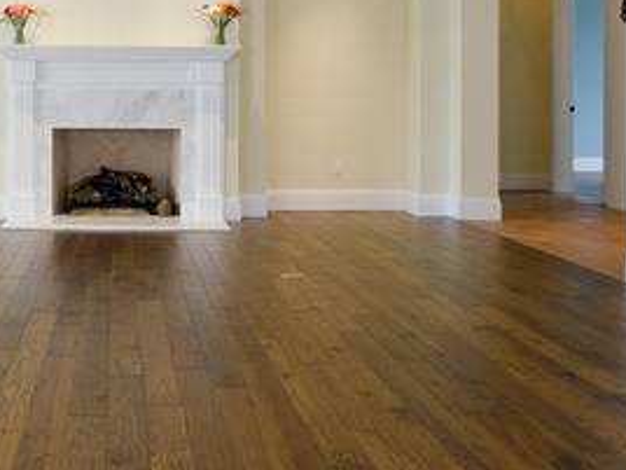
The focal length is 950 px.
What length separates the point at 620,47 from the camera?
9.81 meters

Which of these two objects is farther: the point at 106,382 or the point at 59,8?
the point at 59,8

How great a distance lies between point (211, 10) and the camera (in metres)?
7.70

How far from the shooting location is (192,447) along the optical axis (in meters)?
2.78

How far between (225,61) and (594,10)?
812 cm

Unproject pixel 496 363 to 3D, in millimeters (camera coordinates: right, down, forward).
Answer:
(666, 482, 3938)

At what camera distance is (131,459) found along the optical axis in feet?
8.67

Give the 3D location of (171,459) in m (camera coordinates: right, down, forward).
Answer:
(-0.40, 0.62, 2.67)

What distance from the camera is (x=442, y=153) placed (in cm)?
888

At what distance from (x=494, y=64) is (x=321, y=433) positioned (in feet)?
20.1

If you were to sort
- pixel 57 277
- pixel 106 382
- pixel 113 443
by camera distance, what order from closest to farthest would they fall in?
pixel 113 443 < pixel 106 382 < pixel 57 277

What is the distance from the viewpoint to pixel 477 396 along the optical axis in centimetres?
349

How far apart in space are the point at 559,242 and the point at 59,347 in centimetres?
458

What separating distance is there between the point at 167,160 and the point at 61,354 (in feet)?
15.8

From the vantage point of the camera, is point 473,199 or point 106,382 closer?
point 106,382

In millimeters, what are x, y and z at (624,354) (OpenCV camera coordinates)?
(1191, 459, 4192)

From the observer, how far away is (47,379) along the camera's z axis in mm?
3332

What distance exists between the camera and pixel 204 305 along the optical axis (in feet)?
15.6

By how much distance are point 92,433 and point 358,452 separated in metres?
0.77

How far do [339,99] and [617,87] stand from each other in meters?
2.83

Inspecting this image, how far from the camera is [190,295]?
4980mm

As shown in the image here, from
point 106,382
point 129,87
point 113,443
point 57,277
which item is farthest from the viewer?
point 129,87
